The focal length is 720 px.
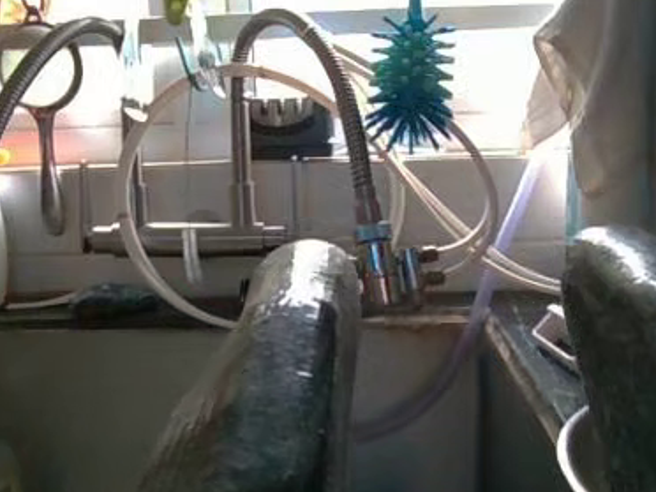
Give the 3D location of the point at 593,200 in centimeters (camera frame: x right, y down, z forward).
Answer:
(18.8, -3.3, 49.1)

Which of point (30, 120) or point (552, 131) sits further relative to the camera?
point (30, 120)

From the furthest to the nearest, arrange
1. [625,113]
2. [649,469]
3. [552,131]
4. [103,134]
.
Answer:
1. [103,134]
2. [552,131]
3. [625,113]
4. [649,469]

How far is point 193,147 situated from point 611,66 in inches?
14.60

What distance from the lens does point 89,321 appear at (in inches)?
24.73

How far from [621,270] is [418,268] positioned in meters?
0.371

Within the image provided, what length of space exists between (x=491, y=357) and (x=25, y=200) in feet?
1.520

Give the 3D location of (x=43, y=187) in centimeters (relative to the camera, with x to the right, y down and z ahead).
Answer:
(-27.1, -5.5, 67.6)

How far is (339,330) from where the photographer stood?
0.071 m

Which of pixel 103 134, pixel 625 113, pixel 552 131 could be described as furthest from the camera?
pixel 103 134

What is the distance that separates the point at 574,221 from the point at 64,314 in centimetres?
45.1

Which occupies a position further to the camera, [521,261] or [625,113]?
[521,261]

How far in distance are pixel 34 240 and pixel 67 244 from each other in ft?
0.118

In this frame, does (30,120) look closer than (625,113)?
No

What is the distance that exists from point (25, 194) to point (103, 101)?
118 mm

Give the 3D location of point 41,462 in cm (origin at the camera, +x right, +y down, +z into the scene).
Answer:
(-26.2, 19.8, 64.1)

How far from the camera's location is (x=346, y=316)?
0.077 meters

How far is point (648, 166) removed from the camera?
0.471m

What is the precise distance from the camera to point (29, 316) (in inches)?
25.47

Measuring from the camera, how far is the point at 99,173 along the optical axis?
0.649 metres

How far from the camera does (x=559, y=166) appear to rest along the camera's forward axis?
1.987 ft

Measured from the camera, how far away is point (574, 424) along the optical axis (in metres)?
0.262

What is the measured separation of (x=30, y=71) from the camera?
50.6 centimetres
